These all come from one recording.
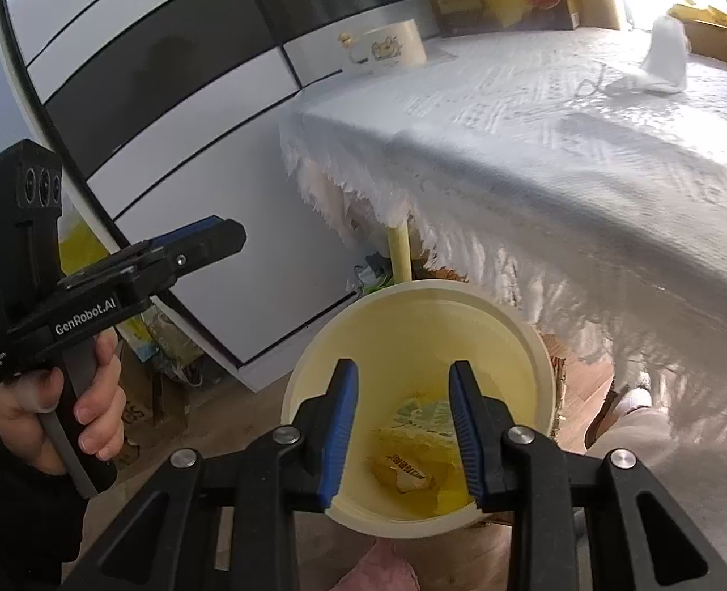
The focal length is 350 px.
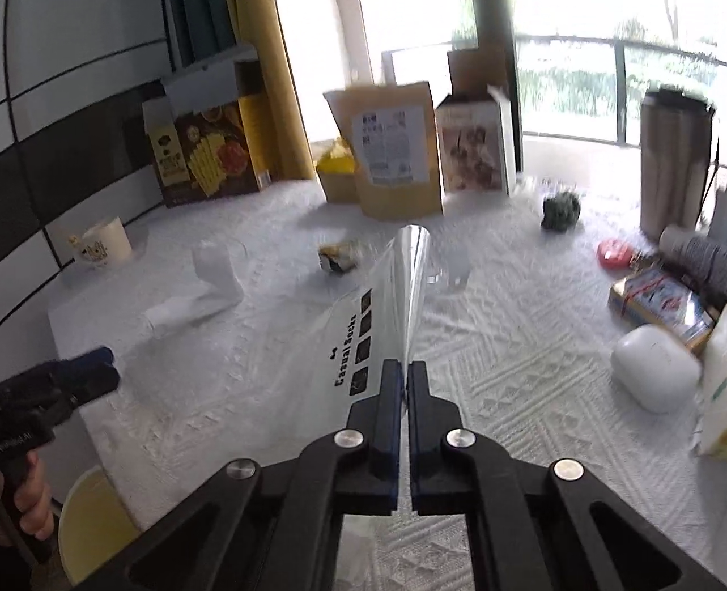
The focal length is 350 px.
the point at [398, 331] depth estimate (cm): 14.0
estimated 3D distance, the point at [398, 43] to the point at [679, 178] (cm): 235.9
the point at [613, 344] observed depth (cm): 19.6
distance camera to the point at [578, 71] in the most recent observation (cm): 138.6
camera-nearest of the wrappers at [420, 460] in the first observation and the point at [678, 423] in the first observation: point at [678, 423] in the first observation
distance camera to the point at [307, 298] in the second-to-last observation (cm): 102.4
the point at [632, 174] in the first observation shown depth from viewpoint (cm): 12.8
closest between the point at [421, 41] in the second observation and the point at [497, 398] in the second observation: point at [497, 398] in the second observation
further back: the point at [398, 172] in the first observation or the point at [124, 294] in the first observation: point at [398, 172] in the first observation
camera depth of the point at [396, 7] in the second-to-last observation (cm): 65.2
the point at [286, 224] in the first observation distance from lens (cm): 86.6
